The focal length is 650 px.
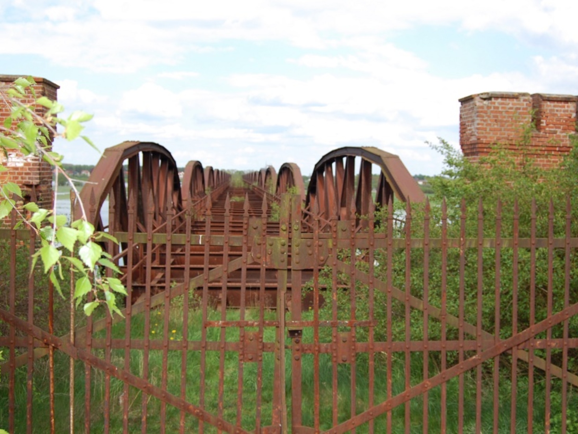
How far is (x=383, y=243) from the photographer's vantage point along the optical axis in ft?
15.0

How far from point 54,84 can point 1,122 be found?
4.53 feet

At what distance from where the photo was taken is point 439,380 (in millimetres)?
4710

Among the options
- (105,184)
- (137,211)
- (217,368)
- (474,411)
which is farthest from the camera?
(137,211)

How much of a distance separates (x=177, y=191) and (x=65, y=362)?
10.0 m

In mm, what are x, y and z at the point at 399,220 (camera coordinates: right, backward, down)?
(1060, -6242, 32)

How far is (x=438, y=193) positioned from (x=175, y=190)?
8.69 m

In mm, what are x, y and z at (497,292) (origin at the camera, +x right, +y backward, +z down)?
(1495, -4656, 542)

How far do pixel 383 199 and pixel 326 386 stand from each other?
4566 millimetres

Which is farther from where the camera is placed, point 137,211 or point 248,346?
point 137,211

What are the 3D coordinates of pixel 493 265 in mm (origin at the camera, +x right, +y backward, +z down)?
(1971, -6246, 465)

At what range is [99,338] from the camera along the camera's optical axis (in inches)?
177

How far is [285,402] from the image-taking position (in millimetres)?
4442

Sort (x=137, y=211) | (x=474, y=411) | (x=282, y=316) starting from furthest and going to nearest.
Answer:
(x=137, y=211)
(x=474, y=411)
(x=282, y=316)

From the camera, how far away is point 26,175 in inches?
399

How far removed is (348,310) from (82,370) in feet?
8.52

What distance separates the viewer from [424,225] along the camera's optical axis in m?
4.49

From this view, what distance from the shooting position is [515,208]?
466 centimetres

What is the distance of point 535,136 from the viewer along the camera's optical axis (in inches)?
416

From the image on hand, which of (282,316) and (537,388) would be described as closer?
(282,316)

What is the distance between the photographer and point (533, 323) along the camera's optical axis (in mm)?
4850

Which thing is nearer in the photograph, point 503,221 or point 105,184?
point 503,221

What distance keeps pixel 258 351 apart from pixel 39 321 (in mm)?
2852
